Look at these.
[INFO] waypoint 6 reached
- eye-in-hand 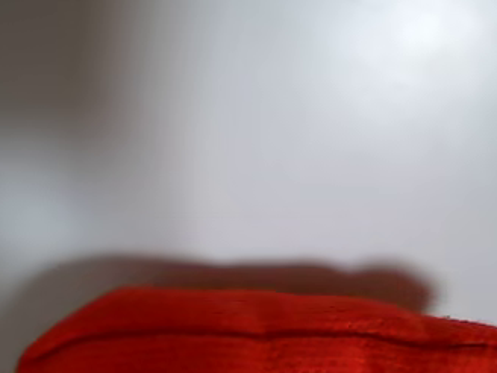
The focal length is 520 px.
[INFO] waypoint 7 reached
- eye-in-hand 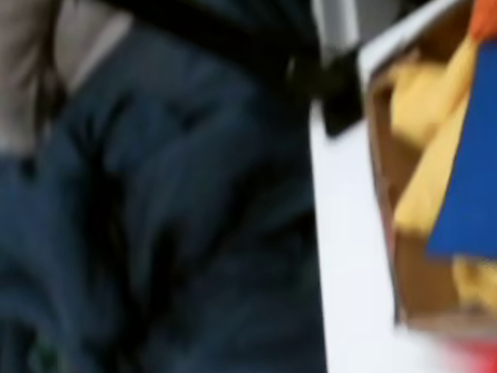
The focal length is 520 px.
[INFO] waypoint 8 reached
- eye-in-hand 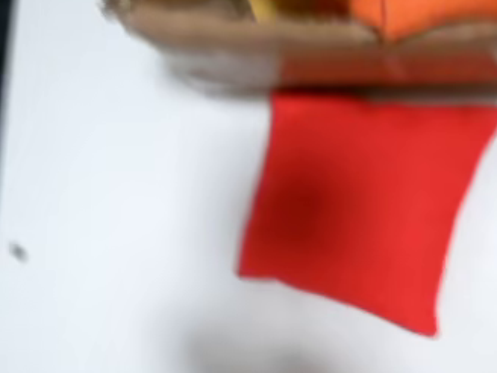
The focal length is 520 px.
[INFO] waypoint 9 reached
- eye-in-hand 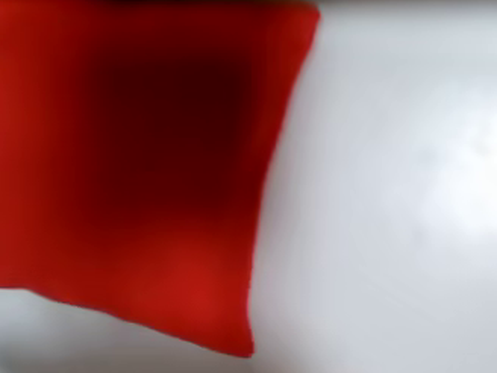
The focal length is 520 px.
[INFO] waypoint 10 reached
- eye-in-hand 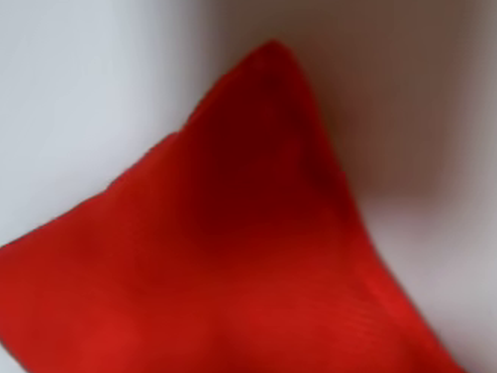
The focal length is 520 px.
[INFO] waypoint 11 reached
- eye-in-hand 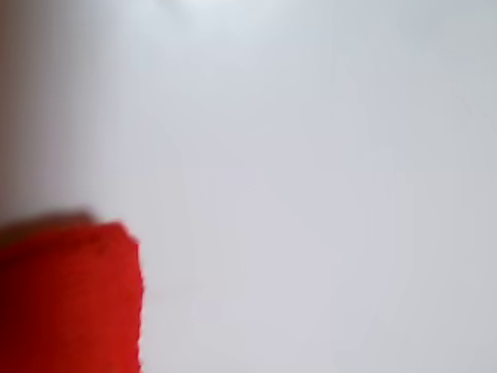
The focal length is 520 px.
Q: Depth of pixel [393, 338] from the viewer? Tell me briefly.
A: In camera coordinates, pixel [393, 338] has a depth of 12.2 cm.
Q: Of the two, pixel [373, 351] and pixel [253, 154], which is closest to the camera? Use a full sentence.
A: Measured from the camera, the closer of pixel [373, 351] and pixel [253, 154] is pixel [253, 154].
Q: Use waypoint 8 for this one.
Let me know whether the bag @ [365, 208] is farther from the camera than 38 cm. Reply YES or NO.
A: NO
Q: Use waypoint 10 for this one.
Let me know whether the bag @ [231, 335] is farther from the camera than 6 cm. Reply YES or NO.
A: YES
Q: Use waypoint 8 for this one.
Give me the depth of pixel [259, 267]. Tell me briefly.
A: Pixel [259, 267] appears at a camera distance of 21.2 cm.
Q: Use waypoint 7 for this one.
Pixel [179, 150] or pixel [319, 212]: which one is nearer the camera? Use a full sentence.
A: Pixel [179, 150] and pixel [319, 212] differ in depth, and the closer of them is pixel [319, 212].
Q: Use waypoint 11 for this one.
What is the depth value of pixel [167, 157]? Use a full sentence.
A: Seen from the camera, pixel [167, 157] lies at a depth of 9.2 cm.
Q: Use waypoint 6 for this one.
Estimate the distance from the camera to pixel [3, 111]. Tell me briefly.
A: Pixel [3, 111] appears at a camera distance of 9.5 cm.
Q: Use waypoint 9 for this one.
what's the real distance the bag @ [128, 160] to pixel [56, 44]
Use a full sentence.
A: The segment joining the bag @ [128, 160] and pixel [56, 44] has a length of 3.1 cm.
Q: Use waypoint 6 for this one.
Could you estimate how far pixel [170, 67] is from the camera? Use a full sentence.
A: As far as I can tell, pixel [170, 67] is 9.2 cm from the camera.
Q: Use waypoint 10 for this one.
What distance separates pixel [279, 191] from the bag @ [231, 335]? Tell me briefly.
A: From pixel [279, 191] to the bag @ [231, 335] it is 3.4 cm.
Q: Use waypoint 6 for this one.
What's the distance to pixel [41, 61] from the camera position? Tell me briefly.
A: In camera coordinates, pixel [41, 61] has a depth of 9.2 cm.
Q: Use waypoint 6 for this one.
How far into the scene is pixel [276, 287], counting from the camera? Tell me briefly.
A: Looking through the camera, pixel [276, 287] is about 10.7 cm away.
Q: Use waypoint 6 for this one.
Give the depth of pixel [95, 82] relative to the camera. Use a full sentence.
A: Seen from the camera, pixel [95, 82] lies at a depth of 9.3 cm.
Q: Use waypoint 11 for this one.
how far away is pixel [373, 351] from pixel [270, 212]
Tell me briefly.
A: The distance from pixel [270, 212] to pixel [373, 351] is 4.7 cm.
